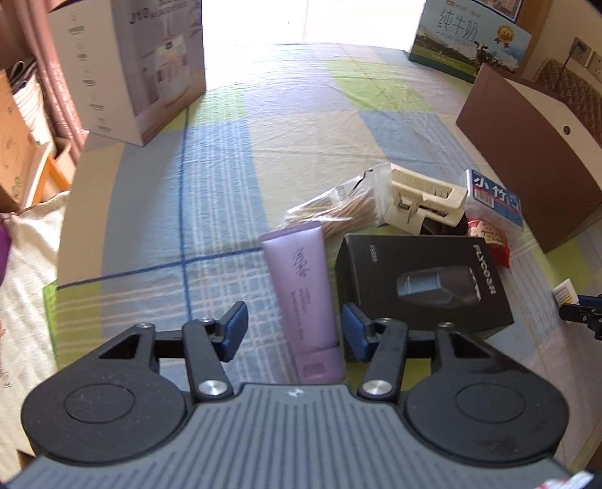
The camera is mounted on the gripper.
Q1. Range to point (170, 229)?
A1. about 22.1 cm

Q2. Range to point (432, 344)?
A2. about 8.6 cm

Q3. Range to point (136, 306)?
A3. about 18.3 cm

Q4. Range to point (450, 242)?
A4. about 19.0 cm

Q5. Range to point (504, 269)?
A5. about 23.3 cm

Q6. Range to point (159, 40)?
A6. about 20.4 cm

